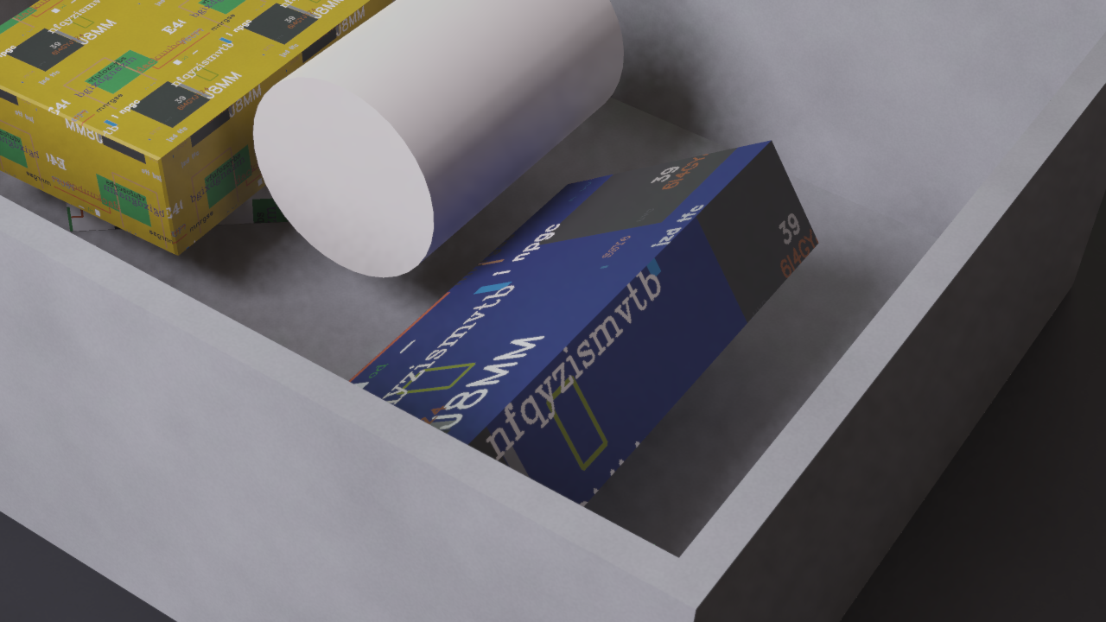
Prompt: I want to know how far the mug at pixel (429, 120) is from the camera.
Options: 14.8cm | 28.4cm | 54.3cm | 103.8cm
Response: 54.3cm

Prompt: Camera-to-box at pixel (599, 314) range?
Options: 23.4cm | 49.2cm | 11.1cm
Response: 49.2cm

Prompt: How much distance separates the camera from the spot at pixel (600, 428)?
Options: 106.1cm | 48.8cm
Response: 48.8cm

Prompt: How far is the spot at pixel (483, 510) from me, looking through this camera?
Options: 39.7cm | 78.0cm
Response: 39.7cm

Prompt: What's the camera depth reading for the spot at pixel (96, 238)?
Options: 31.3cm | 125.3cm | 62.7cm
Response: 62.7cm

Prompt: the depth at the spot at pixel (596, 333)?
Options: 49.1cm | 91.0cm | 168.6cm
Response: 49.1cm

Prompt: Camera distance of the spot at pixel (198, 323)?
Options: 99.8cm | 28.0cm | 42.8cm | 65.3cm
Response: 42.8cm

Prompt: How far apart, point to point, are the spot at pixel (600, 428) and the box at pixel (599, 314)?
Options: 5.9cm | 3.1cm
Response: 3.1cm

